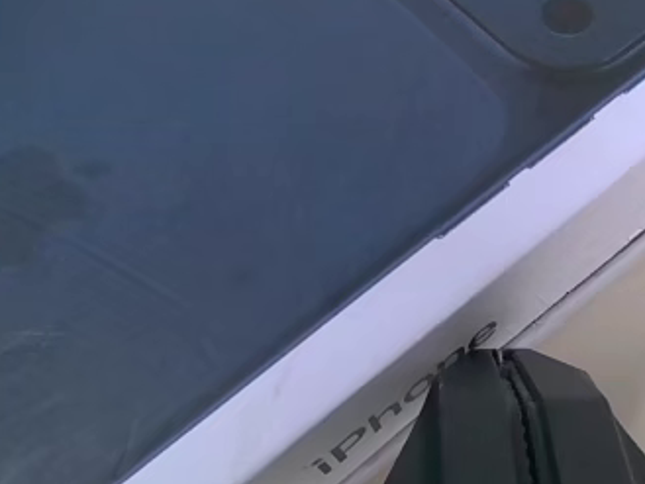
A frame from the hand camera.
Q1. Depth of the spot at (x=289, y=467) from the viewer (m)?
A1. roughly 0.083 meters

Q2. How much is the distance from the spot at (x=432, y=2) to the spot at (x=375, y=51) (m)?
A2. roughly 0.010 meters

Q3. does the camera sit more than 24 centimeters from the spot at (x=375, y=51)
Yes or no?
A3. no

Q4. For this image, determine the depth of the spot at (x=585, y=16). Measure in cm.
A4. roughly 9.5 centimeters

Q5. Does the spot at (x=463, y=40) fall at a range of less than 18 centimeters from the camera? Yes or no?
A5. yes

